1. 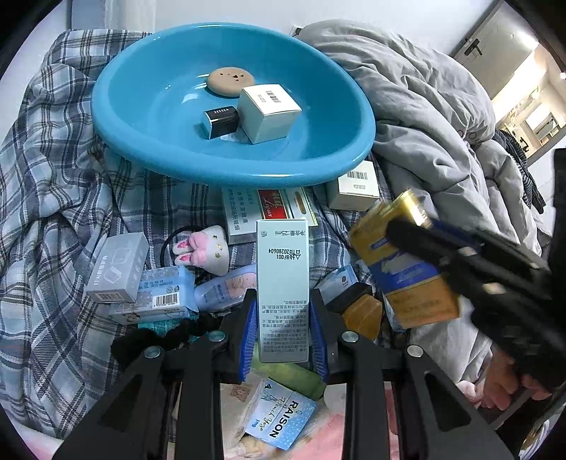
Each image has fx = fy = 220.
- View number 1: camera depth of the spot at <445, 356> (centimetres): 15.0
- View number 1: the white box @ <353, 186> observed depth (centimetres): 22.7
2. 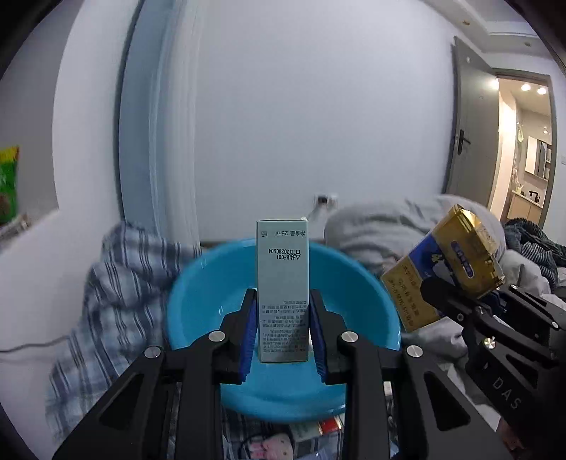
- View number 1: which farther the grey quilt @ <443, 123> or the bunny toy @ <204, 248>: grey quilt
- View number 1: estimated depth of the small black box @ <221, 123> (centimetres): 23.5
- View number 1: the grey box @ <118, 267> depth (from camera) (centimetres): 13.9
